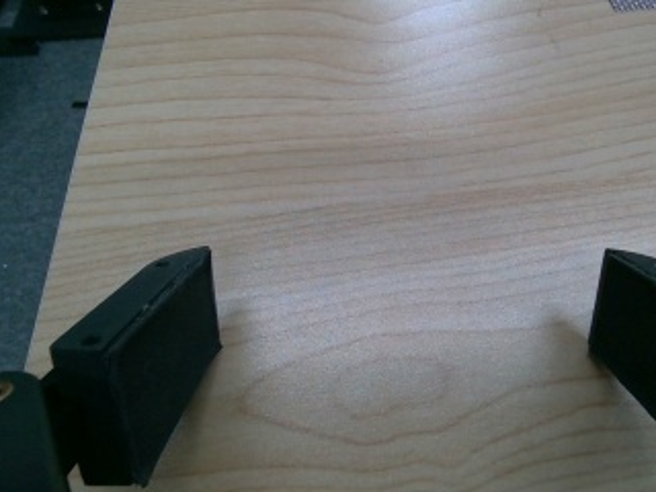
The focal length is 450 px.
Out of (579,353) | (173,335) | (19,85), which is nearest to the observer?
(173,335)

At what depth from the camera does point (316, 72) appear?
0.472 ft

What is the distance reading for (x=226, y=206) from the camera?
12.2cm

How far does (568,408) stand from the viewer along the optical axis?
91 mm

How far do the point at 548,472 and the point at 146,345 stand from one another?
0.080 m

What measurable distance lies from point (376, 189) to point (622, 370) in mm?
71

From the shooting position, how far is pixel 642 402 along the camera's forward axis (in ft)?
0.238

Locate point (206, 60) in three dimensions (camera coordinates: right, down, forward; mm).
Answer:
(-40, -61, 149)

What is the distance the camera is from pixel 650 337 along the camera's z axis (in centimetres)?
7.0

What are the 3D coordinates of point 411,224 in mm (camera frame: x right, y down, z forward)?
(22, -6, 116)

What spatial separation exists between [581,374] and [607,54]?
111 mm

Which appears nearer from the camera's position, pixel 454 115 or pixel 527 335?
pixel 527 335

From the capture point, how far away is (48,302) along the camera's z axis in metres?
0.112

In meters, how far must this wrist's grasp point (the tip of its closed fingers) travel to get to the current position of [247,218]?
0.044

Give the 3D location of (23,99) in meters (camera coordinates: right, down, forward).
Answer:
(-0.715, -0.347, 1.100)

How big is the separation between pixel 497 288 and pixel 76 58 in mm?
1335

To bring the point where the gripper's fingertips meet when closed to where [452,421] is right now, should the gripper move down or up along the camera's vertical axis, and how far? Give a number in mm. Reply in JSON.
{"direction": "down", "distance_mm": 31}

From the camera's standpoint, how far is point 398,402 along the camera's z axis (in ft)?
0.312

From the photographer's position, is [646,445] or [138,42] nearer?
[646,445]

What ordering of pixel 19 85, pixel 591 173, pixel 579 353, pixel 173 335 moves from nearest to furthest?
pixel 173 335
pixel 579 353
pixel 591 173
pixel 19 85

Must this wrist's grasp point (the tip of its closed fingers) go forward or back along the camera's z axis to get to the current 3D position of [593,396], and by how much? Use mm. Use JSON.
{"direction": "back", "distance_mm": 19}

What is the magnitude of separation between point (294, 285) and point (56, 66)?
4.307 ft

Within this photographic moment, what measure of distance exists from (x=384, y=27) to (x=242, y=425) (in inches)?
5.23

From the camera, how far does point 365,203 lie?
0.392 ft

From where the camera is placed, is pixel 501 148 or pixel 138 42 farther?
pixel 138 42

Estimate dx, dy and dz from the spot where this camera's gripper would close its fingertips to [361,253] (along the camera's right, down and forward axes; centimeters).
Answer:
(-1.1, -0.5, 0.1)

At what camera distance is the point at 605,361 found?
8.8 cm
